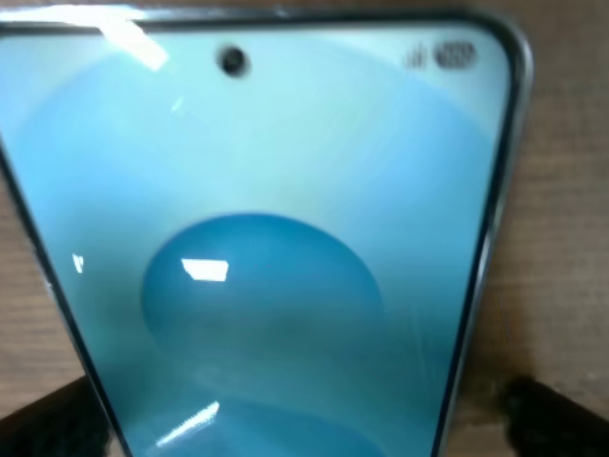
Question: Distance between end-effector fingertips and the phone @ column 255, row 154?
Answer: Approximately 0.058 m.

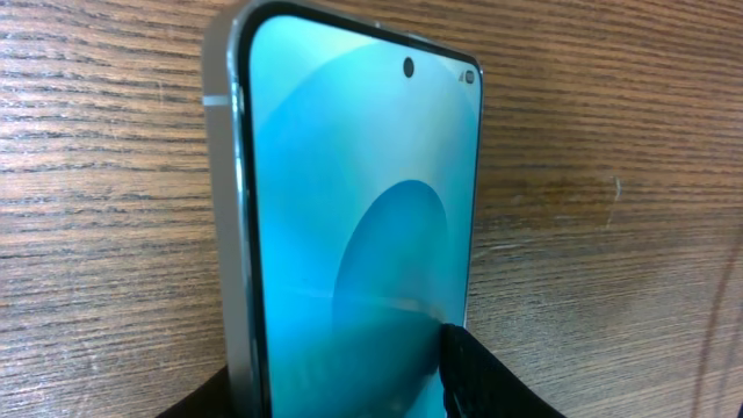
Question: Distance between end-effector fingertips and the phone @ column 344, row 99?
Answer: Approximately 0.062 m.

